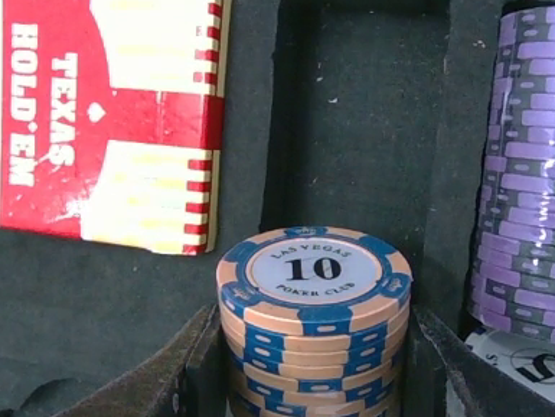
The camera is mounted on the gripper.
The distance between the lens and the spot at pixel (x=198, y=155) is 15.3 cm.
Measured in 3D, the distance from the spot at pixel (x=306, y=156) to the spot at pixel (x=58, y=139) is 6.4 cm.
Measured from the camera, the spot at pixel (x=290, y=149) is 17.1 cm away.
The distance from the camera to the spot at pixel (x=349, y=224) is 17.4 cm.
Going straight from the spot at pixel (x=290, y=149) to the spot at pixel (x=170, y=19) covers 4.5 cm.
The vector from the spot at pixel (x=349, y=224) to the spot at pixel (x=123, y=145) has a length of 6.3 cm.
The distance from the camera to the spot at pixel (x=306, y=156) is 17.5 cm.
